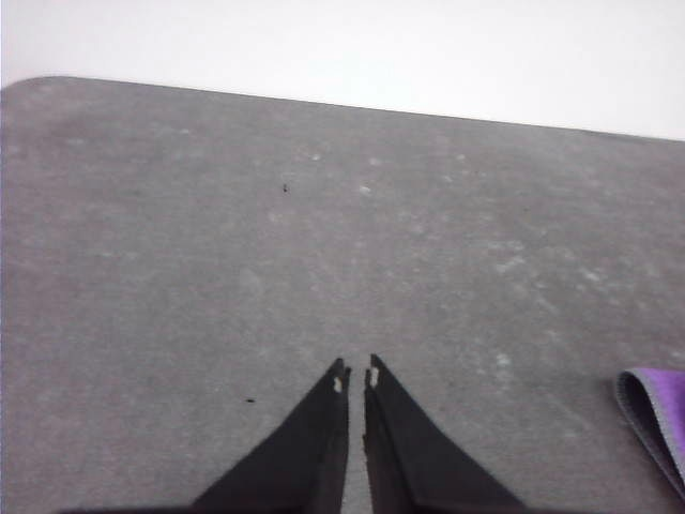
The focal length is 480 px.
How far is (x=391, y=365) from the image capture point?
0.286 metres

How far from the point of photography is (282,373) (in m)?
0.270

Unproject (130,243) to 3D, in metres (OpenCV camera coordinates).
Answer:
(-0.164, -0.009, 0.353)

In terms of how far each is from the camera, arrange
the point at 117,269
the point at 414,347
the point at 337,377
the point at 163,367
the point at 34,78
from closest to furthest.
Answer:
the point at 337,377 → the point at 163,367 → the point at 414,347 → the point at 117,269 → the point at 34,78

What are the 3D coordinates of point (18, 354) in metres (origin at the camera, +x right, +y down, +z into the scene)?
(-0.178, 0.052, 0.258)

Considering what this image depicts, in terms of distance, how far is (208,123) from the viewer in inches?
22.71

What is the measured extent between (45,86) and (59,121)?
0.441 feet

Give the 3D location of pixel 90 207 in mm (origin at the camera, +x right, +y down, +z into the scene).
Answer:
(-211, -39, 387)

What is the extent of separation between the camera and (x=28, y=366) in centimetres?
25.2

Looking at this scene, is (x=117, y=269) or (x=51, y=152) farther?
(x=51, y=152)

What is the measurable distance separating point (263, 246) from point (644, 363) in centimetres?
27.5

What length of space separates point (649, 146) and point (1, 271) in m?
0.807

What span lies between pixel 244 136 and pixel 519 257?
0.334 meters

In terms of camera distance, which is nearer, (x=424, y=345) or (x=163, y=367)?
(x=163, y=367)

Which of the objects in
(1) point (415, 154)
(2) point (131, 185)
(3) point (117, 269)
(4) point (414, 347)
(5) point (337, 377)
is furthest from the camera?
(1) point (415, 154)

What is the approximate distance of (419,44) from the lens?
0.667 m

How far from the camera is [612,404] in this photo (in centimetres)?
28.3

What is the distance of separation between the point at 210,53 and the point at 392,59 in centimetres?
24.6

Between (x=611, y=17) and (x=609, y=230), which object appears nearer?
(x=609, y=230)

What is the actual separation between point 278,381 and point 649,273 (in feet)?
1.086

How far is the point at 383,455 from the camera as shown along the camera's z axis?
86mm

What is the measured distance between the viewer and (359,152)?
0.561m

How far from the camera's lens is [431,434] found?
8.7 centimetres
